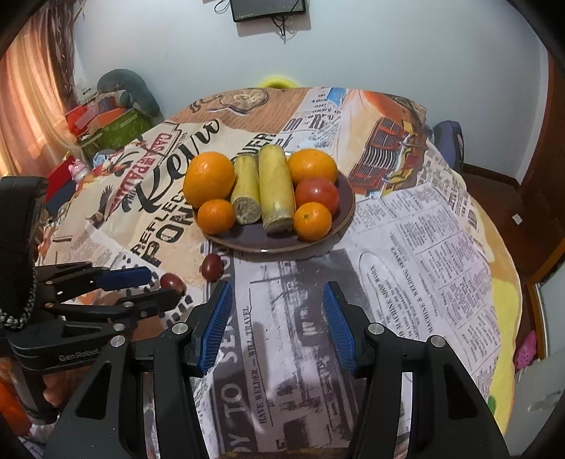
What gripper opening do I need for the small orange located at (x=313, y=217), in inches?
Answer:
1.3 inches
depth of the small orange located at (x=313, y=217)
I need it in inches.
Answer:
7.1 inches
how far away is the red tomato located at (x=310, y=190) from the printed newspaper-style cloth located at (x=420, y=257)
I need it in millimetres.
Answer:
134 millimetres
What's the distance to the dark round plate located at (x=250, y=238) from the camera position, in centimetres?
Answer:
21.8 centimetres
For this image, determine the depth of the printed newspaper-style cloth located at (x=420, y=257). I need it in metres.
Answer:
0.188 metres
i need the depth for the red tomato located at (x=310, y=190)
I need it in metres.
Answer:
0.209 metres
